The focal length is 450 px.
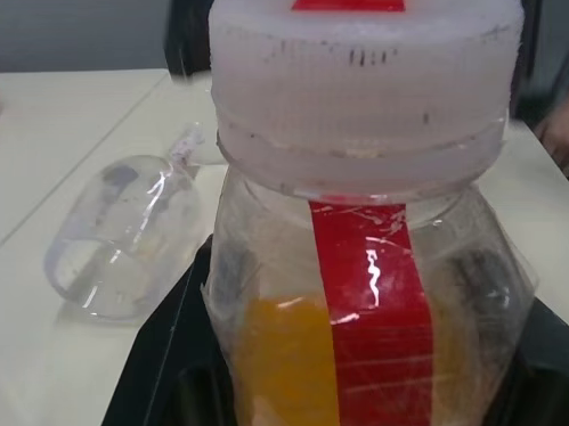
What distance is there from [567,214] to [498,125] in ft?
0.95

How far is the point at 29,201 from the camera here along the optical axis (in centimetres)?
34.9

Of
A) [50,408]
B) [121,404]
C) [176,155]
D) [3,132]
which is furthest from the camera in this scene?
[3,132]

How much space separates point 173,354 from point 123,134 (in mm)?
411

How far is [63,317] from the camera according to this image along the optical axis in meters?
0.25

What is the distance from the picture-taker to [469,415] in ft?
0.20

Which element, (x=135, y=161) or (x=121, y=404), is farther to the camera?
(x=135, y=161)

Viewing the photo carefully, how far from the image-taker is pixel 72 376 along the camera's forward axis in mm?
215

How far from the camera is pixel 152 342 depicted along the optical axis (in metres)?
0.06

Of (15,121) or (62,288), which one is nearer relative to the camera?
(62,288)

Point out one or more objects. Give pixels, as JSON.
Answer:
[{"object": "wine glass", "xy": [123, 235]}, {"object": "drink", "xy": [286, 371]}]

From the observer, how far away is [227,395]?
6.4 centimetres

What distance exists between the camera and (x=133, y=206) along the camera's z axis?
232mm

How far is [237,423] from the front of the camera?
0.218ft

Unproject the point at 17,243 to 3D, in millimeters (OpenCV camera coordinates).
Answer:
(-180, 20, 306)

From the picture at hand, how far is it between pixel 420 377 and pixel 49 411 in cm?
19.9

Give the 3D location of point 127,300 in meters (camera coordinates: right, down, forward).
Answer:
(-0.081, 0.045, 0.234)
